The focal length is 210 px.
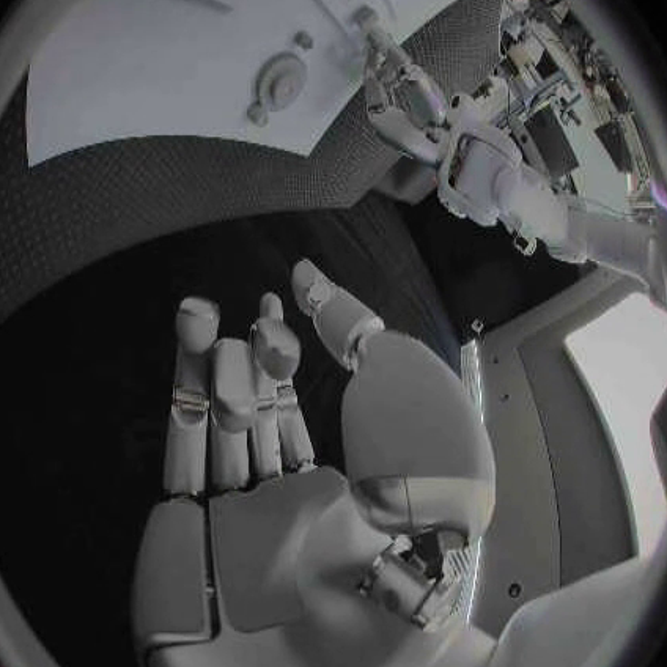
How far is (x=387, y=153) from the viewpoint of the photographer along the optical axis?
578mm

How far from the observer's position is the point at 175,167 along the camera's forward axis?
17.4 cm

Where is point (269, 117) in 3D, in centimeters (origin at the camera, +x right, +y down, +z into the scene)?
(-7.6, -22.4, 21.1)

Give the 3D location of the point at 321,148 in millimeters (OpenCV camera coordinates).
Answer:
(-18, -294, 362)

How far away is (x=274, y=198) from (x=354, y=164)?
260 millimetres

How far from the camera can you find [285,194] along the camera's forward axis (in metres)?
0.419

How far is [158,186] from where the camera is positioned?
172mm

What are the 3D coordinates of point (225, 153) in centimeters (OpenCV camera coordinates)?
(-13.8, -19.4, 22.0)

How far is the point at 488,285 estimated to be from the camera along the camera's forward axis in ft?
8.370

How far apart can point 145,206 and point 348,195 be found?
65.2 centimetres

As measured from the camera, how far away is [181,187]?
0.205 m

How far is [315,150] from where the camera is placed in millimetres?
355

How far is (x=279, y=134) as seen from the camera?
25.0 cm

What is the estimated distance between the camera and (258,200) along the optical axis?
1.206 ft
